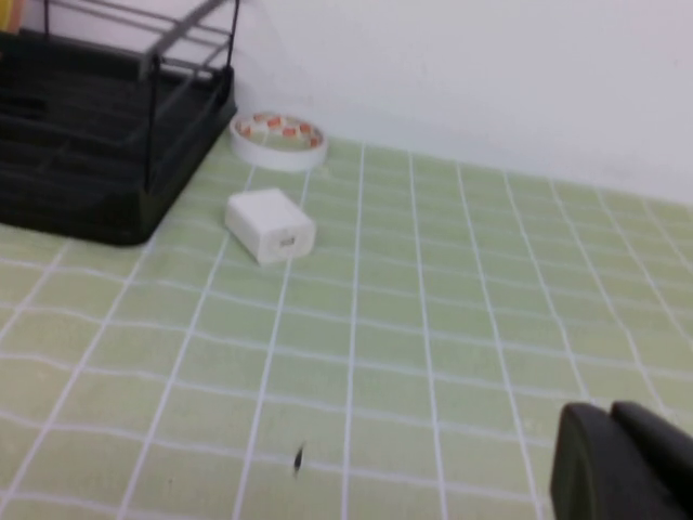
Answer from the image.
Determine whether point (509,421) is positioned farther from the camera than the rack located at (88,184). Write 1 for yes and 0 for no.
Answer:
0
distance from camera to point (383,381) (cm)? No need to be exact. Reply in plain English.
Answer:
Roughly 39 cm from the viewpoint.
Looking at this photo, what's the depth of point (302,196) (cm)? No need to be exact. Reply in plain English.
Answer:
I'd say 57 cm.
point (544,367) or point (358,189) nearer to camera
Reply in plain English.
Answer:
It looks like point (544,367) is nearer.
